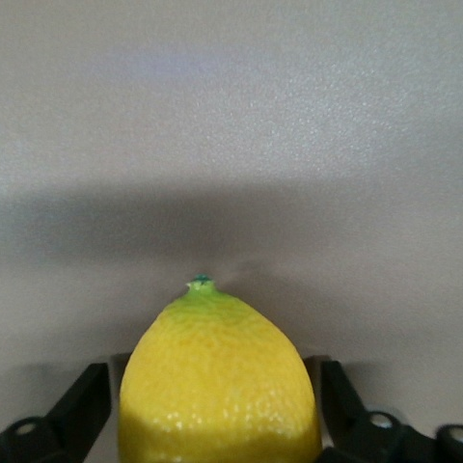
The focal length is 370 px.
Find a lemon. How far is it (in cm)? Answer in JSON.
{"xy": [217, 391], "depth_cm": 9.8}
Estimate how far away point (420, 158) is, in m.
0.14
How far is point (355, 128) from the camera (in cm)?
13.5
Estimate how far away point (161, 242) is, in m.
0.14
